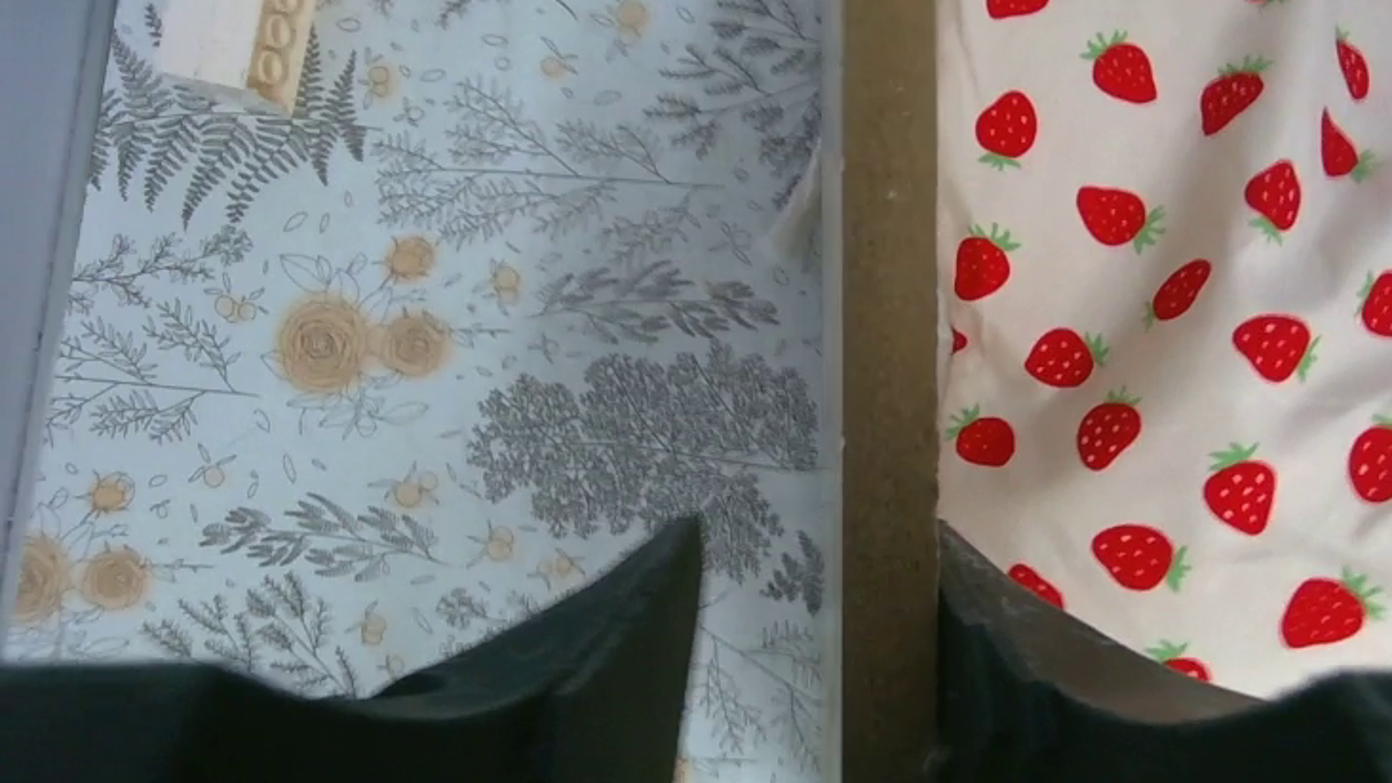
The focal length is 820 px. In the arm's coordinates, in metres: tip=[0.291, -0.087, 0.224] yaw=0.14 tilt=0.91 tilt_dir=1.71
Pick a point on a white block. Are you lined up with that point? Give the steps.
White block: at (238, 21)
Where the gripper would land, going straight down: (803, 489)
Gap right in the picture: about -0.234 m
Gap up in the picture: about 0.194 m
Picture right, in the arm's axes = (cos(yaw), sin(yaw)) = (cos(0.14), sin(0.14)) = (0.990, 0.140)
Picture up, in the arm's axes = (-sin(yaw), cos(yaw)) = (-0.140, 0.990)
Move = gap right * picture right + gap up * picture up = -0.234 * (0.990, 0.140) + 0.194 * (-0.140, 0.990) = (-0.259, 0.159) m
Goal = tip + move = (0.291, -0.087) + (-0.259, 0.159) = (0.032, 0.072) m
Distance to move = sqrt((-0.259)^2 + 0.159^2) = 0.304 m
Lined up (within 0.02 m)? 0.304 >= 0.02, so no
